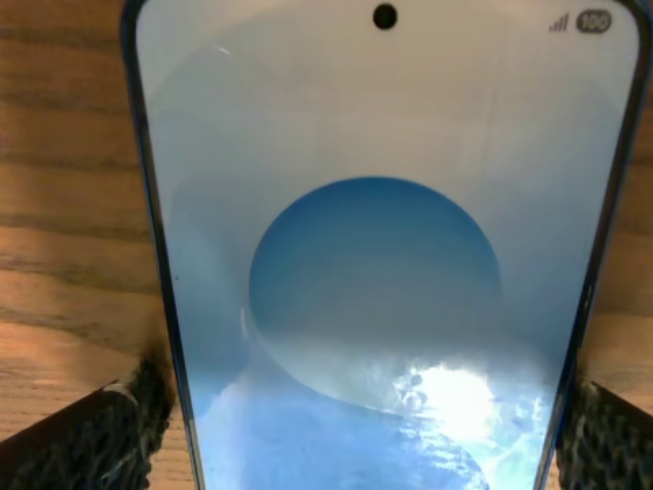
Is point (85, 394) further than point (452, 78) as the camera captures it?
Yes

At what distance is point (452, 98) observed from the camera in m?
0.062

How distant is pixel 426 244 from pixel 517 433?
45 mm

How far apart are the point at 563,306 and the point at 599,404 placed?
0.083 feet

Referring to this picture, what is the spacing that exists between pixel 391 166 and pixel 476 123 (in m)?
0.014

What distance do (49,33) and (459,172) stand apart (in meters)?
0.069

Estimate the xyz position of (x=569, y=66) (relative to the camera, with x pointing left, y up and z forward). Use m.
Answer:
(-0.034, 0.025, 0.059)

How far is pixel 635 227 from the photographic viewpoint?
7.7cm

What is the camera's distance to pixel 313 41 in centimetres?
6.1

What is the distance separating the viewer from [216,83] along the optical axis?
6.4 centimetres

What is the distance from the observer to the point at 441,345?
78 millimetres

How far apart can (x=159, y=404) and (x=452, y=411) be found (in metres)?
0.063

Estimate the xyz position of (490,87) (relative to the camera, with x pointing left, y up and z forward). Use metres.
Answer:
(-0.023, 0.022, 0.061)

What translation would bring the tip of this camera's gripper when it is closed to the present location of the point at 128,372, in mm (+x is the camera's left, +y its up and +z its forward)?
(49, 6, 3)

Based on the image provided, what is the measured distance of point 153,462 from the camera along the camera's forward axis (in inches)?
4.26

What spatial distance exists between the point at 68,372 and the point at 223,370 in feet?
0.132

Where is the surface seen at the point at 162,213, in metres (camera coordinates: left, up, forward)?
(0.026, 0.005, 0.072)

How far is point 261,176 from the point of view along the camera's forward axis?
0.069 meters

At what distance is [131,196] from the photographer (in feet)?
0.272

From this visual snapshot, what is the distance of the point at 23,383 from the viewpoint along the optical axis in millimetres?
102

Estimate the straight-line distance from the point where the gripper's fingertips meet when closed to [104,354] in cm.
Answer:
5.5

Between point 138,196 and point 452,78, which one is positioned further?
point 138,196

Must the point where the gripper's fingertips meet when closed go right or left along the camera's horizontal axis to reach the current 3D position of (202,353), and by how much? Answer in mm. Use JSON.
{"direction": "left", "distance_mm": 30}

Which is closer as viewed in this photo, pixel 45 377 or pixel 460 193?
pixel 460 193
